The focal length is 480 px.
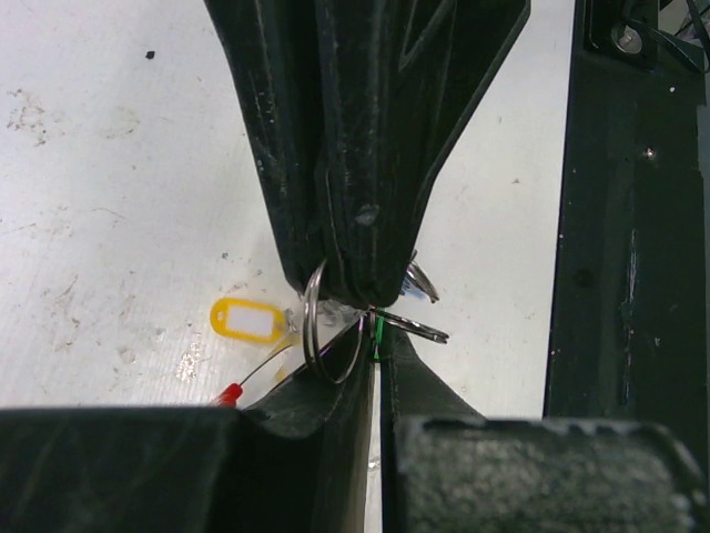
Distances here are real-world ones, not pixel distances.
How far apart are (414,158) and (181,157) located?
0.26 metres

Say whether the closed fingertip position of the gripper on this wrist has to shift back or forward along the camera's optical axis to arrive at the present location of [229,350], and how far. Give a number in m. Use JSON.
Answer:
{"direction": "forward", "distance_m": 0.135}

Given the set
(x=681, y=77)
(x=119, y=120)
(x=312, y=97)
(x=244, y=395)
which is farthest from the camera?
(x=681, y=77)

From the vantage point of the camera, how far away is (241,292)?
11.55 inches

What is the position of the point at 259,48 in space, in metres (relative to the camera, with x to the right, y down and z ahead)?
(-0.014, -0.032, 0.071)

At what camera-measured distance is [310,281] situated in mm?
82

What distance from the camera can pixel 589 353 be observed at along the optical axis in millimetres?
326

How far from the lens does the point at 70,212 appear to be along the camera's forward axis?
0.942ft

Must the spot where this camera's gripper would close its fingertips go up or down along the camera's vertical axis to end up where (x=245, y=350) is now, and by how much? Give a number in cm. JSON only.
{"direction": "down", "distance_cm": 3.0}

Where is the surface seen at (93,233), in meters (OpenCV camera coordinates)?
(-0.149, -0.019, 0.287)

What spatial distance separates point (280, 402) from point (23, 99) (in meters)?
0.31

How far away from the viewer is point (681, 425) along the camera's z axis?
0.33 m

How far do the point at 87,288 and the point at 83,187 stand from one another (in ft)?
0.20

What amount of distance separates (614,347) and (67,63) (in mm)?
406

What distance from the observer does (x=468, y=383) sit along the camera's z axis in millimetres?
305

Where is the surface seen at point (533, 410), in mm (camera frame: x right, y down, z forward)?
(119, 96, 310)

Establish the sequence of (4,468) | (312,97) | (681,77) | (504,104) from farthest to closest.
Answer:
1. (681,77)
2. (504,104)
3. (312,97)
4. (4,468)

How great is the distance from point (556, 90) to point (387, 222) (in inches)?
14.52

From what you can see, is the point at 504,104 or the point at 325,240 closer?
the point at 325,240

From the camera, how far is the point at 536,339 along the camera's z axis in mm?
322

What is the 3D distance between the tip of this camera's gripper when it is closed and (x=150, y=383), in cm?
17.8

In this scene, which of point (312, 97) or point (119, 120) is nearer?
point (312, 97)

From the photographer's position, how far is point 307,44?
0.245 feet

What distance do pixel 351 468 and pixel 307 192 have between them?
0.163 ft

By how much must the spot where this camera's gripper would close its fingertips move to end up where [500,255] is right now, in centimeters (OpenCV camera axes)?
(9.6, -2.6, 18.3)

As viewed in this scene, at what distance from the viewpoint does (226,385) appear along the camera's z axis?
279mm

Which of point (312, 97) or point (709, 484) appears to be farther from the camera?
point (709, 484)
